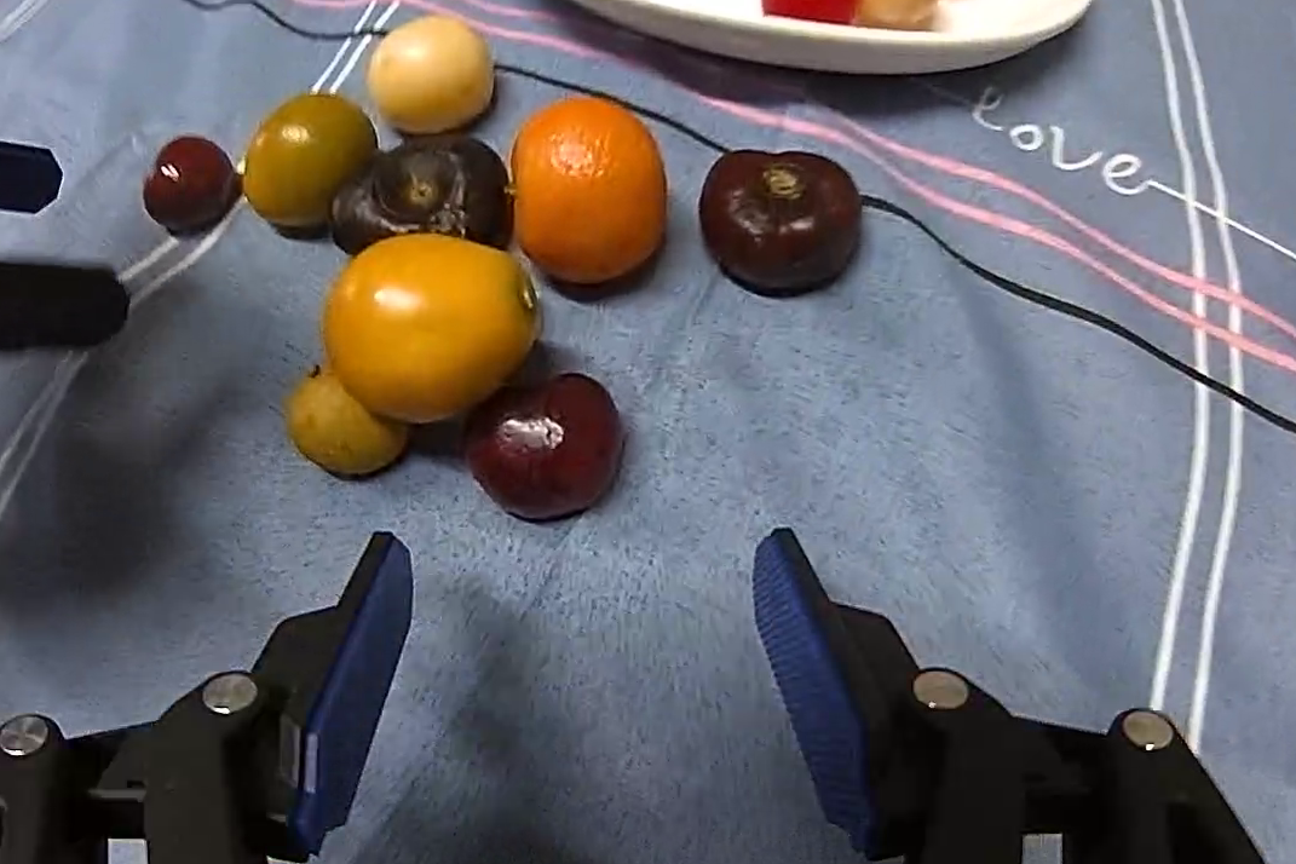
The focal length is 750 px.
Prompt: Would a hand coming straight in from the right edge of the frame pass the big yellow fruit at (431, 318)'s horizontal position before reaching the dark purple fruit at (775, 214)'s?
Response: no

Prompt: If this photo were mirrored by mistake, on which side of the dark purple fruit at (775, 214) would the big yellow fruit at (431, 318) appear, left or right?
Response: right

